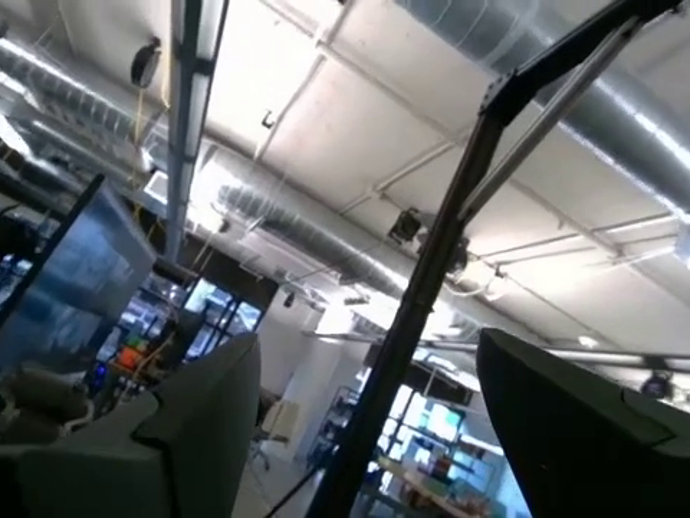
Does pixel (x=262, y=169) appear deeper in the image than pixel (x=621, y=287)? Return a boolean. True
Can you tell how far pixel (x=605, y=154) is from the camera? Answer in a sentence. The camera is separated from pixel (x=605, y=154) by 1.90 m.
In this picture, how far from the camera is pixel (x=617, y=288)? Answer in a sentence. Pixel (x=617, y=288) is at a depth of 3.61 m.
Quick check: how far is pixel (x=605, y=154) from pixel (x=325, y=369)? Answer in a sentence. From pixel (x=605, y=154) to pixel (x=325, y=369) it is 3.98 m.
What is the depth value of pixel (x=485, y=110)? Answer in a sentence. The distance between the lens and pixel (x=485, y=110) is 0.73 m.
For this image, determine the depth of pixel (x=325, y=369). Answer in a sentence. Pixel (x=325, y=369) lies at roughly 5.29 m from the camera.
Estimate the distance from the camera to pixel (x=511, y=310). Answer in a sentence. The image puts pixel (x=511, y=310) at a depth of 4.64 m.
